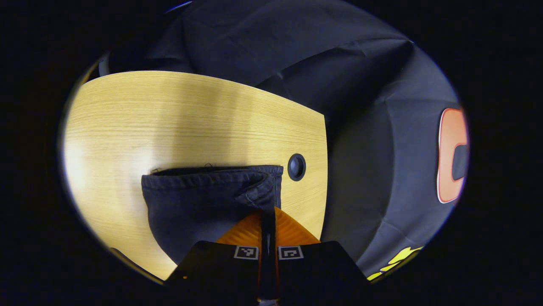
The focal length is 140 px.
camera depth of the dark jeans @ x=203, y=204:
12.8 cm
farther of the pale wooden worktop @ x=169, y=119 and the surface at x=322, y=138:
the surface at x=322, y=138
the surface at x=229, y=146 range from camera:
17.3 cm
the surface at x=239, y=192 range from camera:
15.3 cm
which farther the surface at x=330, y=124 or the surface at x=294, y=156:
the surface at x=330, y=124
